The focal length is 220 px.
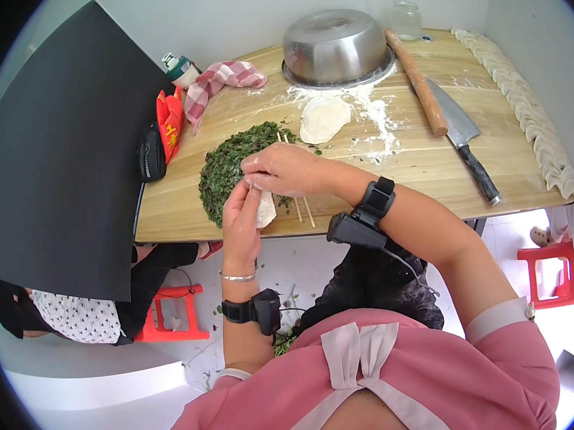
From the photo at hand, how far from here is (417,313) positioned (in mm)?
360

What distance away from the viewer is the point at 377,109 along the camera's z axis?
14.53 inches

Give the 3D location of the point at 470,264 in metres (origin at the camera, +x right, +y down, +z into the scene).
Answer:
(0.226, 0.063, 0.199)

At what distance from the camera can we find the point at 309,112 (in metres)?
0.41

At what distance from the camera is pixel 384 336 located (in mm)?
222

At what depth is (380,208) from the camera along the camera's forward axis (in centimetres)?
24.7

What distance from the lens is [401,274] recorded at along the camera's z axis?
0.40 meters

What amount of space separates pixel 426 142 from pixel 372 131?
0.334ft

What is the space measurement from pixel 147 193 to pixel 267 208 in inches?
17.65

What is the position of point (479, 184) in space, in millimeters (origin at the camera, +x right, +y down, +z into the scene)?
(308, -50, 252)

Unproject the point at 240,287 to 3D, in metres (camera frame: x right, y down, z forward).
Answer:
(-0.071, 0.108, 0.317)

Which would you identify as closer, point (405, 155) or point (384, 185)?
point (384, 185)

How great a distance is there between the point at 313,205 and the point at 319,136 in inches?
5.25

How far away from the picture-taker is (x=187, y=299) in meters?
1.08

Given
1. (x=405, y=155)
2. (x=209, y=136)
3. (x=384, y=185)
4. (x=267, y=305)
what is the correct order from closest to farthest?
(x=384, y=185) < (x=267, y=305) < (x=405, y=155) < (x=209, y=136)

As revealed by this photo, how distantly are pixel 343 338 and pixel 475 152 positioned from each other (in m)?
0.37

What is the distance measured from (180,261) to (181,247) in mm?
62

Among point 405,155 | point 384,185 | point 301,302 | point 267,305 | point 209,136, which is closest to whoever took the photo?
point 384,185

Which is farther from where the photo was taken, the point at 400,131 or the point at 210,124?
the point at 210,124

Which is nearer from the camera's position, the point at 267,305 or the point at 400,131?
the point at 267,305

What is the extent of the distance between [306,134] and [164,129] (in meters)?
0.34

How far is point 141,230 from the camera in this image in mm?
515

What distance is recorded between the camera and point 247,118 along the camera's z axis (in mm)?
481
